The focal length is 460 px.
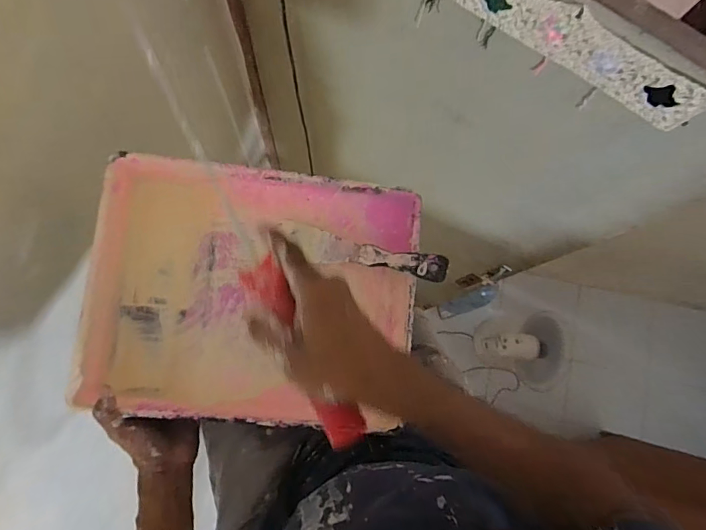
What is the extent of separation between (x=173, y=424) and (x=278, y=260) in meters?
0.290

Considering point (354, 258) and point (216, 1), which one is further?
point (216, 1)

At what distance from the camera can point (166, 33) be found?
0.725m

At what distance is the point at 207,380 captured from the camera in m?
0.523

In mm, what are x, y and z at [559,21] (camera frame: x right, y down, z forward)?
(229, -270, 513)

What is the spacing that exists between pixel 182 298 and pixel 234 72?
0.707m

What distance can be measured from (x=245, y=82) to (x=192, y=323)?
79.7cm

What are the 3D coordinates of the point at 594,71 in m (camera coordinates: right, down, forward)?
(0.281, -0.225, 0.539)

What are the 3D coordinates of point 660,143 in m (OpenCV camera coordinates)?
(0.395, -0.156, 0.597)

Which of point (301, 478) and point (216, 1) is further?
point (216, 1)

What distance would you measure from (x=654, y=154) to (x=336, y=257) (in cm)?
45.3

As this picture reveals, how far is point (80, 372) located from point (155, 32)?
519 mm

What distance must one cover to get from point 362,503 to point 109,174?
42.2cm

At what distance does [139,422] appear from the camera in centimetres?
46.3

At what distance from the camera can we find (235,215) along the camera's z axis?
54.9 centimetres

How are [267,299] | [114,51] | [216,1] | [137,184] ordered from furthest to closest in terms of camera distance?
[216,1] > [114,51] > [137,184] > [267,299]

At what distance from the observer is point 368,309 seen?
1.762 ft

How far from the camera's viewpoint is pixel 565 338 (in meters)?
2.283

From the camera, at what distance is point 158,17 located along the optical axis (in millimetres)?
693

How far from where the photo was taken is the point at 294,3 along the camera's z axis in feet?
2.527

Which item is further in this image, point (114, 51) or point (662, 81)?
point (114, 51)

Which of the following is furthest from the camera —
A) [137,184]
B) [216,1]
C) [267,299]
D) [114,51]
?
[216,1]

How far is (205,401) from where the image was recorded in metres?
0.518
